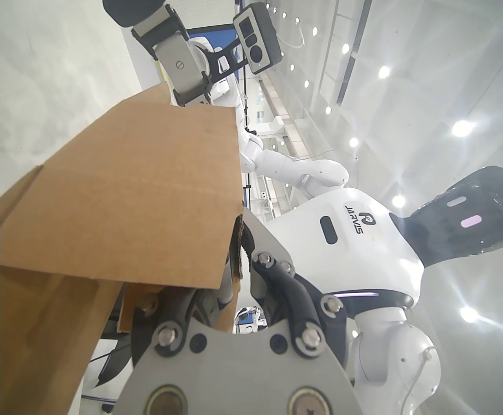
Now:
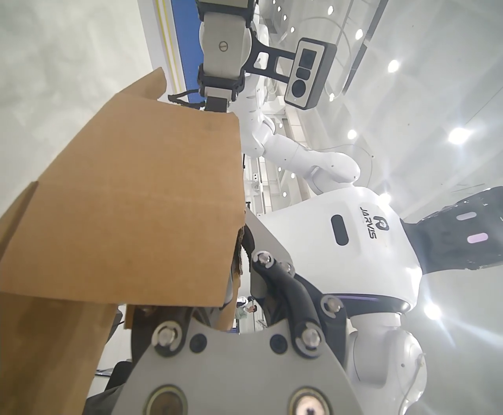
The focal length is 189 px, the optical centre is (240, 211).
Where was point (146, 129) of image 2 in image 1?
moved
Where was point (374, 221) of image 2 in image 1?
[360, 218]
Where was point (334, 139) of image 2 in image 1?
[337, 149]
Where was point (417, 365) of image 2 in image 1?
[422, 359]
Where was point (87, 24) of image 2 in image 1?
[88, 80]
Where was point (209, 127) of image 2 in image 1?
moved
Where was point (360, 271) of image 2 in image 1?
[352, 266]
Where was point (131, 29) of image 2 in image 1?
[128, 78]
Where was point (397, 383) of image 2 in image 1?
[403, 378]
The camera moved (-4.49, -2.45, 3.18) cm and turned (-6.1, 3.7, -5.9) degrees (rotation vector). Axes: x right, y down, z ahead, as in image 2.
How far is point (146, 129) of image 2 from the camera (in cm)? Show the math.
Match in image 1: it moved, so can't triangulate
Depth ≈ 8.6 cm
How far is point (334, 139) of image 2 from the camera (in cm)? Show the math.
Match in image 1: (337, 149)
Lens distortion: small
Without the rotation = (337, 149) rotated by (6.1, -3.7, 5.9) degrees = (332, 138)
Shift in x = 332 - 334 = -2 px, too small to triangulate
Depth ≈ 550.4 cm
